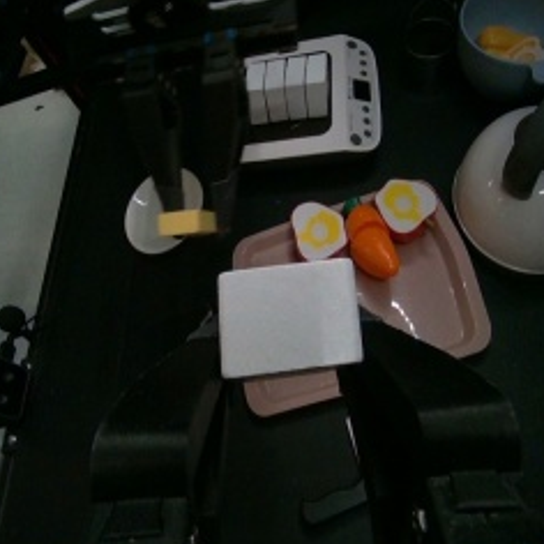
- Check: the spot at pixel (337, 524) nearer than 140 mm to camera? Yes or no?
- No.
- From where this photo was taken, how far away is the spot at pixel (171, 160) in millimetres?
- Approx. 191 mm.
- how far away is the spot at pixel (227, 197) from the camera in this shot
Answer in millimetres.
- Approx. 185 mm.
- what is distance of the spot at pixel (220, 97) to the camera
Answer in millimetres.
- Approx. 179 mm.
- What is the distance between the spot at pixel (227, 197) and the spot at pixel (121, 58), measured point to point in millimetres?
- Approx. 80 mm.
- How long would a straight line from the spot at pixel (337, 524) to the spot at pixel (229, 65) be in millimetres?
- Approx. 282 mm.
- i need the depth for the spot at pixel (220, 116)
Answer in millimetres.
- Approx. 181 mm.
